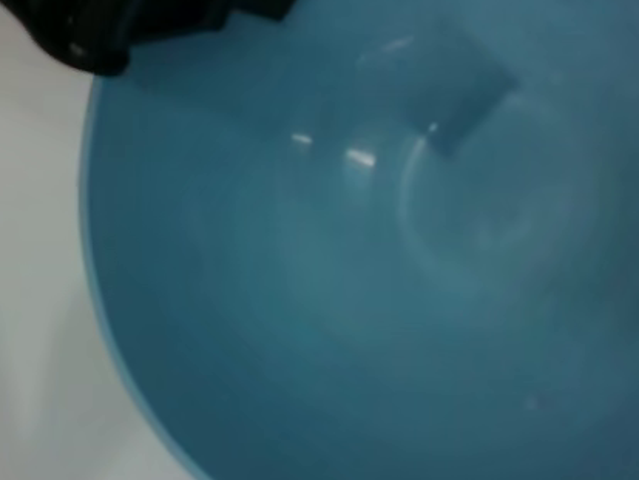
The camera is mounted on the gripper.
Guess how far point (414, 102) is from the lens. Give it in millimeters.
255 mm.
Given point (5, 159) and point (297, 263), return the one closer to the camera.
Point (297, 263).
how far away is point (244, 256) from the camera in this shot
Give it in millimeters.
238 mm.
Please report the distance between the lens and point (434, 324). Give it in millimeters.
243 mm.
